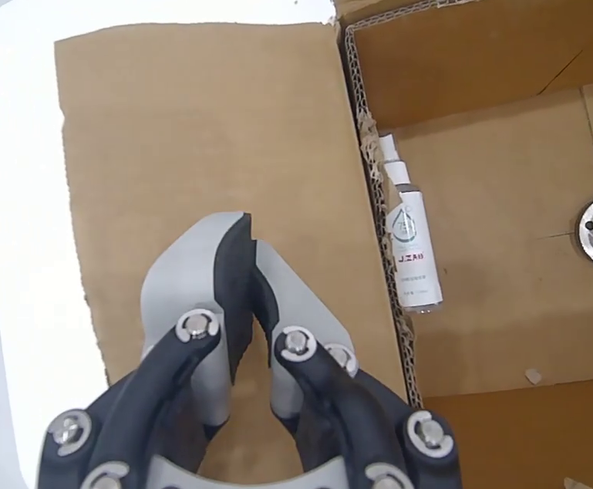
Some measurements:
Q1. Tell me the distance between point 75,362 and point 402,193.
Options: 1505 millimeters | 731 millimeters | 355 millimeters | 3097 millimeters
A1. 355 millimeters

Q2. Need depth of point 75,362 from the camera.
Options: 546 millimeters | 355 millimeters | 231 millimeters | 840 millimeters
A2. 355 millimeters

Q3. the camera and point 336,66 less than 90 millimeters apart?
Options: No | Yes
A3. No

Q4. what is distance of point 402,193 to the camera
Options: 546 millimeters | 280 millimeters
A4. 280 millimeters

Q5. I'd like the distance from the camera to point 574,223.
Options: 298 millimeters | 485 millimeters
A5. 298 millimeters

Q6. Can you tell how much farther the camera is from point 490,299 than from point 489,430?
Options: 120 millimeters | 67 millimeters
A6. 67 millimeters

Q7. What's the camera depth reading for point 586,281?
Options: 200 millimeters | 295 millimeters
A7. 295 millimeters

